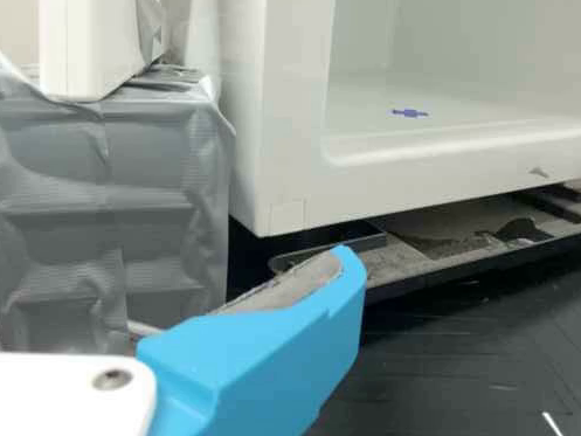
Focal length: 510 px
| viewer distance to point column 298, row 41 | 210 mm |
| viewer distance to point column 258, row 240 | 254 mm |
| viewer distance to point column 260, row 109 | 216 mm |
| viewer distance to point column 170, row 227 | 196 mm |
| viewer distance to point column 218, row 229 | 202 mm |
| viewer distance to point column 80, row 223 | 188 mm |
